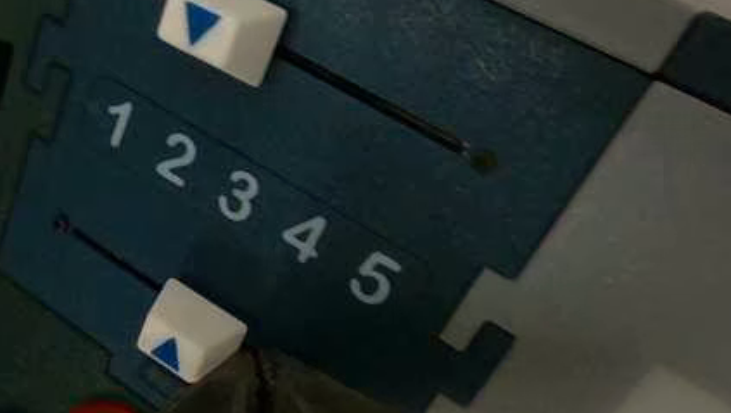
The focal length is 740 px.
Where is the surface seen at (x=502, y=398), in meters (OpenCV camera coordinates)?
(0.023, 0.034, 0.135)

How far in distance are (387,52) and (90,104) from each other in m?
0.062

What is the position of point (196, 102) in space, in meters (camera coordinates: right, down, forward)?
(-0.033, -0.020, 0.139)

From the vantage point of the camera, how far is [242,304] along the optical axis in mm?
145

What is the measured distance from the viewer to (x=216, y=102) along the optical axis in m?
0.137

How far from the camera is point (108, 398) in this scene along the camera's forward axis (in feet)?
0.528

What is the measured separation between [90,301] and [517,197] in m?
0.093

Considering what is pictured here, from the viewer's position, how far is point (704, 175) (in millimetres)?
120

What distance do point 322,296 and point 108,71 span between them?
62 mm

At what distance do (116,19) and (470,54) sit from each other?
2.66 inches

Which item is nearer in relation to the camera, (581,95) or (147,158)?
(581,95)

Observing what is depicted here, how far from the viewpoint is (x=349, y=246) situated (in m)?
0.136

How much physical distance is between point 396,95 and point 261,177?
2.9 cm

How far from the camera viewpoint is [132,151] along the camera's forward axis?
145 millimetres

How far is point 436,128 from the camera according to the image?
5.06 inches

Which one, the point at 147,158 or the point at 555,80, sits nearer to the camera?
the point at 555,80

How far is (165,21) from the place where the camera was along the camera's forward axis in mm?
121

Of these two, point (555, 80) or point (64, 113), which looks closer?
point (555, 80)

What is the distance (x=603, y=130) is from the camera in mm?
121

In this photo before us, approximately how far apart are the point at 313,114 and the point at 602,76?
0.046 metres

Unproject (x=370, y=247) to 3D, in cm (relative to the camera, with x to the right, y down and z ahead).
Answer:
(0.0, 0.8, 13.5)
